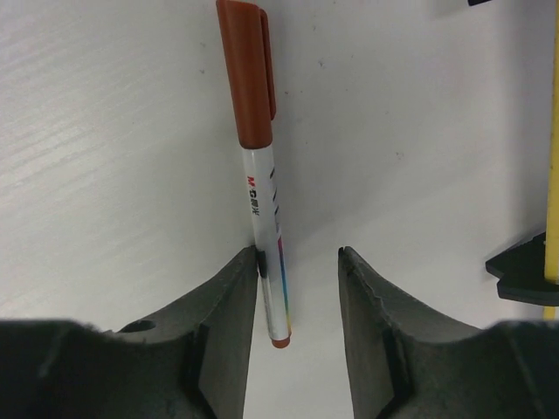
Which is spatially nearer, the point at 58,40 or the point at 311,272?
the point at 58,40

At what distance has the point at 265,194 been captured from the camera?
0.131 meters

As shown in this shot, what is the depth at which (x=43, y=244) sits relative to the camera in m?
0.127

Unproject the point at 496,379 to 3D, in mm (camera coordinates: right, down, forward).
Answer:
(19, 15, 31)

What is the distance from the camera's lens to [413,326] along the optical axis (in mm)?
71

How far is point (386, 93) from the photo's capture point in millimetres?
134

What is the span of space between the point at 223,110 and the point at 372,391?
0.297 ft

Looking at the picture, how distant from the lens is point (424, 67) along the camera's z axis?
0.435 ft

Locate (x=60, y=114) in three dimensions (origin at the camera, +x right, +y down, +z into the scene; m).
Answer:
(-0.062, -0.027, 0.110)

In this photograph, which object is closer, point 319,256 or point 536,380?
point 536,380

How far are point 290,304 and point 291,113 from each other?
89 mm

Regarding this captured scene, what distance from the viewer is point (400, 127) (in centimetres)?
14.2

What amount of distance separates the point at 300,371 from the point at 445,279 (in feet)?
0.302

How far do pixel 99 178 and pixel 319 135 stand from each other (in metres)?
0.074

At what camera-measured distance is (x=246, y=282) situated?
0.384 feet

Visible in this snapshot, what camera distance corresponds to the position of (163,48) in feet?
0.354

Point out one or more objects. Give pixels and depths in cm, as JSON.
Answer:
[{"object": "marker", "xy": [258, 131], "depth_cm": 11.8}]
